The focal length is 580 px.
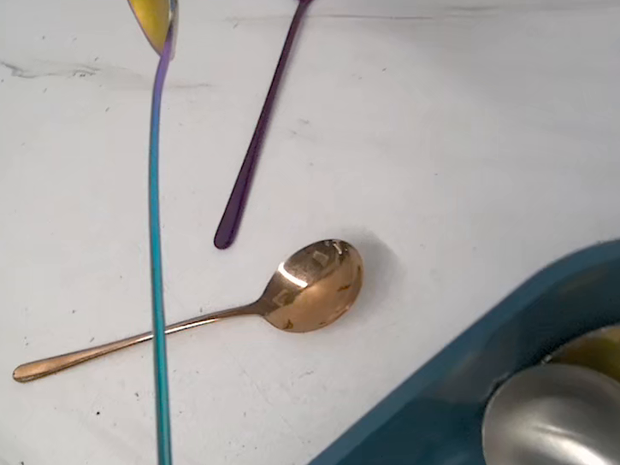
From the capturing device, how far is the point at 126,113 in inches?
14.96

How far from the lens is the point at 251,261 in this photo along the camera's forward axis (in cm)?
30.2

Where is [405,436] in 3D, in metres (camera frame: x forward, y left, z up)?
(0.204, -0.031, -0.066)

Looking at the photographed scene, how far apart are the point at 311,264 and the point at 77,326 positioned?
15.1 cm

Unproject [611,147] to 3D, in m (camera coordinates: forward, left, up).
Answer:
(0.279, -0.120, 0.031)

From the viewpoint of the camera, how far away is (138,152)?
36.1 centimetres

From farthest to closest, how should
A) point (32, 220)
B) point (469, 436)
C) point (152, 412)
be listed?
point (32, 220)
point (152, 412)
point (469, 436)

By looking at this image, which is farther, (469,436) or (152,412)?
(152,412)

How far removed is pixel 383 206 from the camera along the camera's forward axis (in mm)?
296

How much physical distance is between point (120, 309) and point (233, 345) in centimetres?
7.6

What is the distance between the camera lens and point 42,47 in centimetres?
44.2

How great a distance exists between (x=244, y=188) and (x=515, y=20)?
151 mm

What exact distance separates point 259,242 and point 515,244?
117 mm

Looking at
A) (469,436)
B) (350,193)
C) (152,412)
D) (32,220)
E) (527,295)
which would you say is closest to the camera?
(527,295)

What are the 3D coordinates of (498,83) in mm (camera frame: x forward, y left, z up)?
(308, -83, 64)

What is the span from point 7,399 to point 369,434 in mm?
234

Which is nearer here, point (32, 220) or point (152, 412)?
point (152, 412)

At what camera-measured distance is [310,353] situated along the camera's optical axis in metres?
0.27

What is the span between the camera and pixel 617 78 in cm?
29.3

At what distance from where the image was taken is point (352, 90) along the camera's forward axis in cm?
33.1

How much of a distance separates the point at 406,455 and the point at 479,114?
0.16m

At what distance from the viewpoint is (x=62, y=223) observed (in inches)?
13.95
